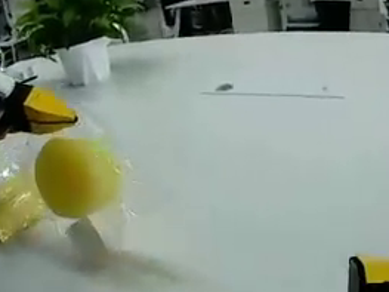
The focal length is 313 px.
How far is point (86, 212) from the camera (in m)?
0.265
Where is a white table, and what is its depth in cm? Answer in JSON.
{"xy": [354, 176], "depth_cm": 31.4}
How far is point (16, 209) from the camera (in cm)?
34.7
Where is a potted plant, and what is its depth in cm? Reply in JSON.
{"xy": [77, 22], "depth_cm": 81.0}
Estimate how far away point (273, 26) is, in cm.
304.5
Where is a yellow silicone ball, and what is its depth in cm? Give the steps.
Position in the image: (77, 176)
Edge pixels: (58, 139), (95, 211)
Span in the image = √((95 - 58)² + (211 - 139)²) = 81 px
True span ≈ 7.1 cm
Distance from the camera = focal length × true span / span in the image = 313 × 7.1 / 81 = 27.4 cm
